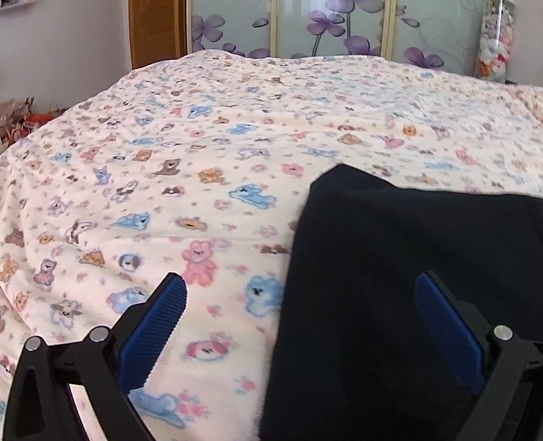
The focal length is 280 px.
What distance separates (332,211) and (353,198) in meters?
0.022

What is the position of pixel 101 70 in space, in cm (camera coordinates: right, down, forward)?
(-182.0, -147.4, 215.8)

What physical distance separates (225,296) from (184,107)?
464 mm

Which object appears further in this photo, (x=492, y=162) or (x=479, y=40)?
(x=479, y=40)

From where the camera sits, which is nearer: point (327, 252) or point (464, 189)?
point (327, 252)

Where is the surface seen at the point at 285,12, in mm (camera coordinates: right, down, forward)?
(60, -1510, 1608)

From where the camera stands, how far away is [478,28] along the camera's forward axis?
1269mm

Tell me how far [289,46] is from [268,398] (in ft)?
7.068

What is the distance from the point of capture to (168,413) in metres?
0.125

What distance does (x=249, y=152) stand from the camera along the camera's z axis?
362 mm

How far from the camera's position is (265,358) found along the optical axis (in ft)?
0.521

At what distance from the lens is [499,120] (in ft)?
1.682

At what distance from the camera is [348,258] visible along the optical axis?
0.610 feet

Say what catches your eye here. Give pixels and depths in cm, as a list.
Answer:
- fleecy bedspread [167, 175]: 33.1 cm

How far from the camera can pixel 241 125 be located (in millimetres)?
447

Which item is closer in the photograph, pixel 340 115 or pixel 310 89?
pixel 340 115

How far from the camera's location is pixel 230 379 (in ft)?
0.476

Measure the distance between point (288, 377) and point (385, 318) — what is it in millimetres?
65
